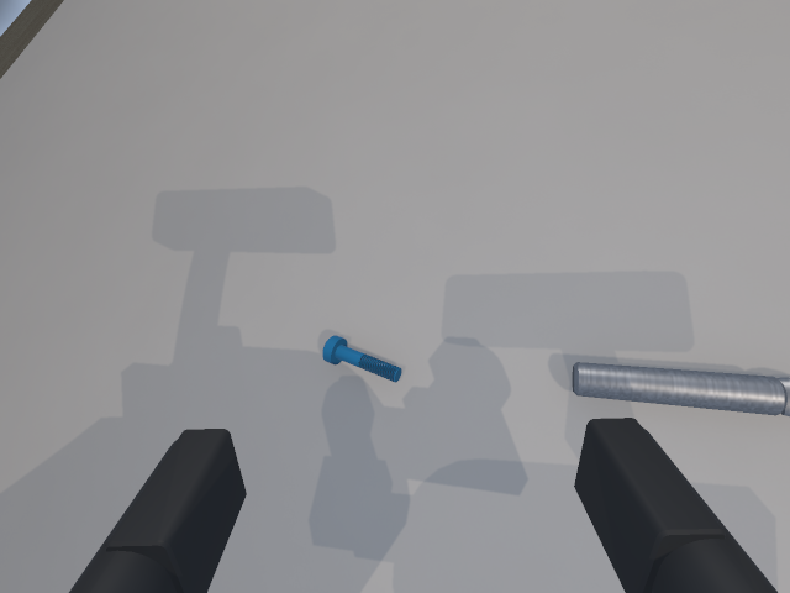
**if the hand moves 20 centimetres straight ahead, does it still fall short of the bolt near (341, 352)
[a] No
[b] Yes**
a

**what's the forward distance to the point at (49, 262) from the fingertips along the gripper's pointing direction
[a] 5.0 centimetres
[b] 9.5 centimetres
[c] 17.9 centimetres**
c

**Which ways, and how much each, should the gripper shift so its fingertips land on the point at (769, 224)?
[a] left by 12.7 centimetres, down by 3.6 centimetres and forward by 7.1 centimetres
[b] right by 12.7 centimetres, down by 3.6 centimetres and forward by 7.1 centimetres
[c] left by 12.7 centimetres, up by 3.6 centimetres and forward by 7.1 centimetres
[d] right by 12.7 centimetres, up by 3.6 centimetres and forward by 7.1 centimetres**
d

